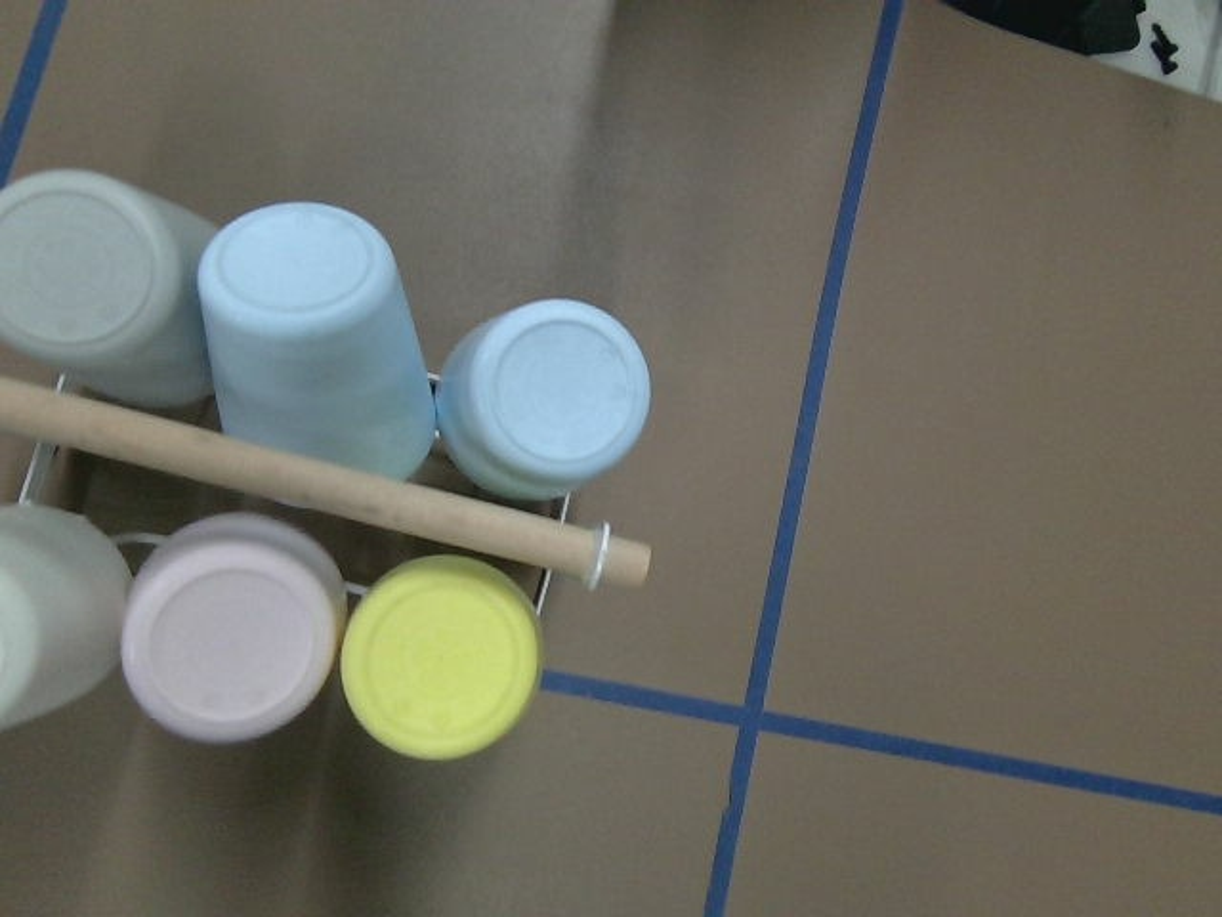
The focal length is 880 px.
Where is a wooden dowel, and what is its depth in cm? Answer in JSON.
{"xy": [125, 434], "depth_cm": 25.8}
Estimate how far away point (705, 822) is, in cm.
42.7
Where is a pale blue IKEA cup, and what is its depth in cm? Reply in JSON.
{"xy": [545, 386], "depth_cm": 28.3}
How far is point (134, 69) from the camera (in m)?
0.407
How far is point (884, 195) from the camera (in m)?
0.461
